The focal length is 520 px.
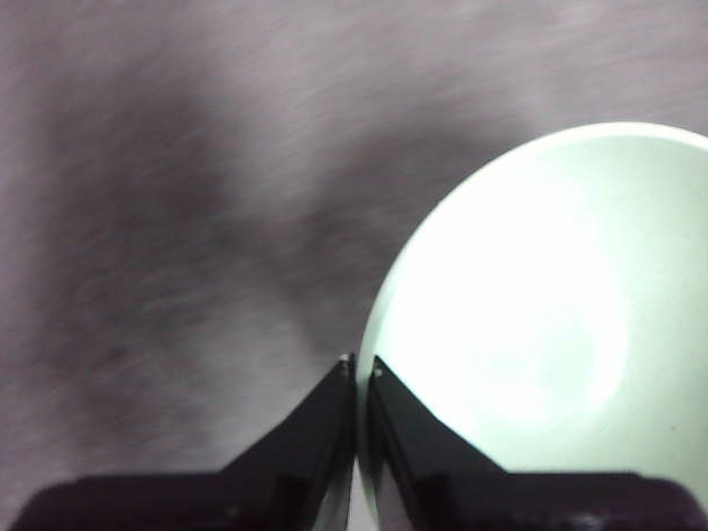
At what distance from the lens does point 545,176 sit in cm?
13.2

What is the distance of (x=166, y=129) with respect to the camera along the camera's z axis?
205 millimetres

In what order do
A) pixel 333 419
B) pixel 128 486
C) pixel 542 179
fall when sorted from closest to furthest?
pixel 128 486 < pixel 333 419 < pixel 542 179

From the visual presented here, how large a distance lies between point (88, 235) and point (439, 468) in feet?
0.532

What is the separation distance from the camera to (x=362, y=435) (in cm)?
11.7

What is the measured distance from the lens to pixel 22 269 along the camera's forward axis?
18.4cm

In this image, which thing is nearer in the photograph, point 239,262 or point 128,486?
point 128,486

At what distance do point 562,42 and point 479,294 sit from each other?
0.179 metres

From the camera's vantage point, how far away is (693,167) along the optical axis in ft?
0.407

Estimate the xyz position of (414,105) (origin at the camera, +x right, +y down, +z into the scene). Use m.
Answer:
(0.027, -0.072, 0.234)

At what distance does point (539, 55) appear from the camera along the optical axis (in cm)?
25.6

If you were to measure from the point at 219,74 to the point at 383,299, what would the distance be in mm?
149

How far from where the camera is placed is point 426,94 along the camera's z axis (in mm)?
236

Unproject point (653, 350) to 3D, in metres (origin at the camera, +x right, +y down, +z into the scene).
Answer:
(0.087, 0.025, 0.151)

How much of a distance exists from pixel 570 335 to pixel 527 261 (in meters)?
0.028

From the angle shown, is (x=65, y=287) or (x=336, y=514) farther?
(x=65, y=287)

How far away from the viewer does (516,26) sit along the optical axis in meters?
0.255

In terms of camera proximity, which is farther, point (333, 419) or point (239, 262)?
point (239, 262)

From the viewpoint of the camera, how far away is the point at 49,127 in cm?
19.4

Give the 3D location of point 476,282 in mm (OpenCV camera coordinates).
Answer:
(35, 5, 146)

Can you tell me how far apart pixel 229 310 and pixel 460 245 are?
100mm

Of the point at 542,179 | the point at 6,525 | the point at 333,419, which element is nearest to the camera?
the point at 333,419

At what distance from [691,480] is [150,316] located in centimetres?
18.1
